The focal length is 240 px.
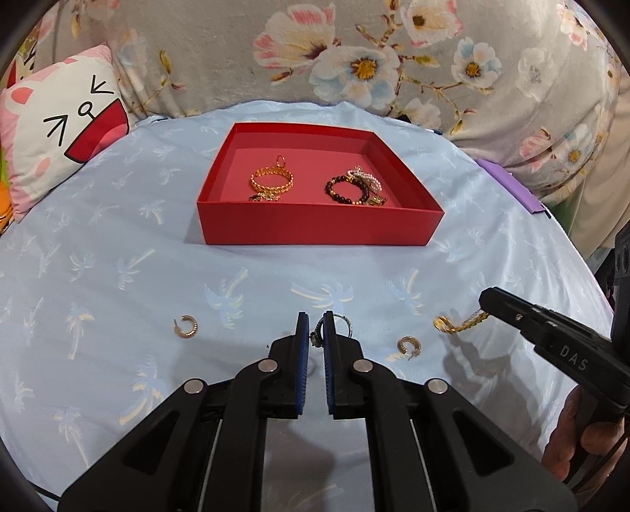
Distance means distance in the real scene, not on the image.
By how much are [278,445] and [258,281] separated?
129mm

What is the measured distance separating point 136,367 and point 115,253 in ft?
0.426

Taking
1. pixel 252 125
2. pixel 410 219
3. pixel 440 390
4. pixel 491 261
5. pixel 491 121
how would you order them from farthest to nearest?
pixel 491 121, pixel 252 125, pixel 491 261, pixel 410 219, pixel 440 390

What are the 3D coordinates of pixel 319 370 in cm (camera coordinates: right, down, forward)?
(0.3, 7.8, 15.3)

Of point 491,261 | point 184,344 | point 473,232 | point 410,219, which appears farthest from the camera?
point 473,232

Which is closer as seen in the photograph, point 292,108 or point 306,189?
point 306,189

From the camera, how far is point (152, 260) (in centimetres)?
19.2

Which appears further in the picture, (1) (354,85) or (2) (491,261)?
(1) (354,85)

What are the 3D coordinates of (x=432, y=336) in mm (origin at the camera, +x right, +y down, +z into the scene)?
(100, 69, 181)

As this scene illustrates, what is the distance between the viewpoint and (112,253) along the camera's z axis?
0.187m

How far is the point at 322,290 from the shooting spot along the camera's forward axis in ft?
0.658

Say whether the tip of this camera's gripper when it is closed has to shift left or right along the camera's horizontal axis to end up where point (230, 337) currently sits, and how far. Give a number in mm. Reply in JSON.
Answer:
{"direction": "left", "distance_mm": 61}

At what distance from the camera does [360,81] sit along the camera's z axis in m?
0.479

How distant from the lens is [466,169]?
1.611ft

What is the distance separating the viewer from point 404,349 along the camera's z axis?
0.169m

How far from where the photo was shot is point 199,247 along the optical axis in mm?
212

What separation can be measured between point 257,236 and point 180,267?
7.8 centimetres

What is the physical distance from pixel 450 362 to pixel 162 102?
0.746 metres

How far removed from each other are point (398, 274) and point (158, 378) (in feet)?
0.733

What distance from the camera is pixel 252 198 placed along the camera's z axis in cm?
27.1

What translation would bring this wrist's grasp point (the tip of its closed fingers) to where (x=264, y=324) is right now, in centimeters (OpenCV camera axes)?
(-3.7, 1.6, 4.1)

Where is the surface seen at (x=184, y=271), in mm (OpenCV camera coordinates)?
(-115, 13, 191)

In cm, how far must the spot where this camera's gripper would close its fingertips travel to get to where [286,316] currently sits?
5.4

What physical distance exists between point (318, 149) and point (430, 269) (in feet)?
0.922

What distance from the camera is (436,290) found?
0.218m

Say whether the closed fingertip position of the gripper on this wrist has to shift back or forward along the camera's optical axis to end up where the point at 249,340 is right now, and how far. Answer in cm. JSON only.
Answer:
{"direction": "forward", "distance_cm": 3.1}

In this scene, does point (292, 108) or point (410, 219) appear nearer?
point (410, 219)
